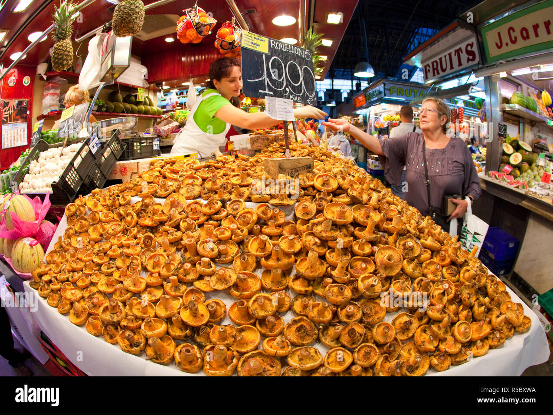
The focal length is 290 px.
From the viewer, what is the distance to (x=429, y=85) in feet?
20.7

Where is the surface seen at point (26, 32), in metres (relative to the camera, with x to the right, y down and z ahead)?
(-3.86, -2.69, 4.51)

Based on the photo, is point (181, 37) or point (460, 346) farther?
point (181, 37)

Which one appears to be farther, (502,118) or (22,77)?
(22,77)

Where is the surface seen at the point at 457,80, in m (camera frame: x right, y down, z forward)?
(3.29, -2.30, 5.34)

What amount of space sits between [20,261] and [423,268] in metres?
2.35

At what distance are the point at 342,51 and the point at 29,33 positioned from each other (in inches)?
1049

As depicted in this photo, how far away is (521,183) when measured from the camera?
3879mm

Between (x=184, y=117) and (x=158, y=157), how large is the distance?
3974 mm

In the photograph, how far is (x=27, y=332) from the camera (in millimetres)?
2001

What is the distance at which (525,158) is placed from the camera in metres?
4.27

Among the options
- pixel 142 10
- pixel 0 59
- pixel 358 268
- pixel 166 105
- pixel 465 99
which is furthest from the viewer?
pixel 465 99

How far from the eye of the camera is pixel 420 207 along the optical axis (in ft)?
9.04

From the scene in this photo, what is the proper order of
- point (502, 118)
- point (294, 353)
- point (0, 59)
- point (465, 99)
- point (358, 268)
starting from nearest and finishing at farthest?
point (294, 353) → point (358, 268) → point (502, 118) → point (0, 59) → point (465, 99)

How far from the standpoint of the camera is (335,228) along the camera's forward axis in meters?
1.37

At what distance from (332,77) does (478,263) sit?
33.9m

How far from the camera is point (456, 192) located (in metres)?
2.65

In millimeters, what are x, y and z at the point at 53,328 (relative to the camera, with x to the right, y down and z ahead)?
(-1096, 597, 1440)

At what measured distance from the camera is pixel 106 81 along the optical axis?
10.6ft

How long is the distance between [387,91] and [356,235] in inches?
611

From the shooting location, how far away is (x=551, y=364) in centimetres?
252

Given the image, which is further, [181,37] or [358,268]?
[181,37]

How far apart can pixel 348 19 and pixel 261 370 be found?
289 inches
